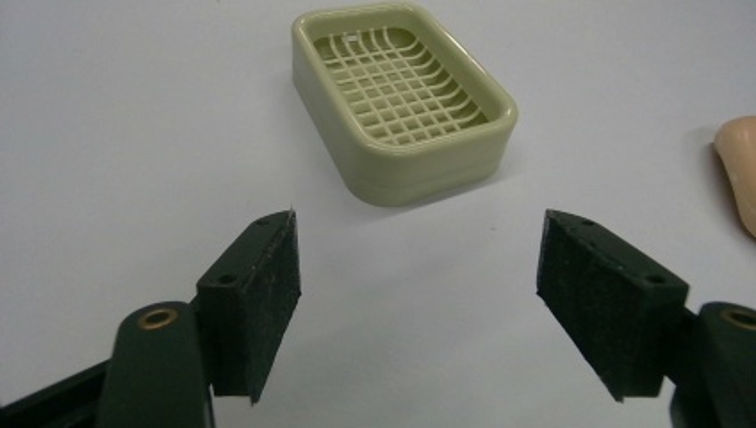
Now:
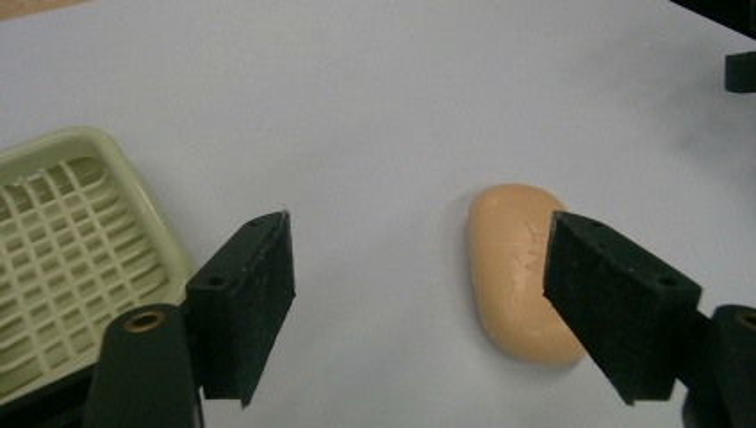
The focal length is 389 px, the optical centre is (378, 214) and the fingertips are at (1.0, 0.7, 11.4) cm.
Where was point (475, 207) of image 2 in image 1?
[723, 137]
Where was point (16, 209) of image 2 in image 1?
[340, 54]
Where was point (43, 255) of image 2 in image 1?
[365, 86]
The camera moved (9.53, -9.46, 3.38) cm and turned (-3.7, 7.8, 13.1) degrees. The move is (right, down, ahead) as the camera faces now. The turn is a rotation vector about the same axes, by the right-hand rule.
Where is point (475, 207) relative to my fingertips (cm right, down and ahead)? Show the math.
Match in image 1: (723, 137)
Lens distortion: small
Corrected for the turn = (723, 137) rotated by (3.7, -7.8, -13.1) degrees = (618, 55)
Shift in y = 55 − 207 = -152 px
Pixels from centre = 55 − 214 = -159 px
Depth = (focal length × move down − pixels from centre × move ahead) ÷ shift = (389 × (-9.46) − (-159) × 3.38) ÷ (-152) = (-3679.94 − (-537.42)) ÷ (-152) = -3142.52 ÷ (-152) = 20.7 cm
Right of the camera = (x − centre x) × depth ÷ focal length = (475 − 378) × 20.7 ÷ 389 = 5.2 cm
Down from the camera = (y − centre y) × depth ÷ focal length = (207 − 214) × 20.7 ÷ 389 = -0.4 cm
Offset = (right, down, depth) − fingertips = (5.2, -0.4, 20.7) − (1.0, 0.7, 11.4) = (4.2, -1.1, 9.3) cm
If I closed now, would that point be between the fingertips? no
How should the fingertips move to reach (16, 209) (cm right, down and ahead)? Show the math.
Match in image 1: (340, 54)
Lens distortion: small
Corrected for the turn = (340, 54) rotated by (3.7, -7.8, -13.1) degrees = (243, 39)
Shift in x = 243 − 16 = 227 px
Pixels from centre = 243 − 378 = -135 px
Depth = (focal length × move right − pixels from centre × move ahead) ÷ shift = (389 × 9.53 − (-135) × 3.38) ÷ 227 = (3707.17 − (-456.3)) ÷ 227 = 4163.47 ÷ 227 = 18.3 cm
Right of the camera ≈ -17.2 cm
Down from the camera ≈ -0.2 cm
Offset = (right, down, depth) − fingertips = (-17.2, -0.2, 18.3) − (1.0, 0.7, 11.4) = (-18.2, -0.9, 6.9) cm
If I closed now, would that point be between the fingertips? no
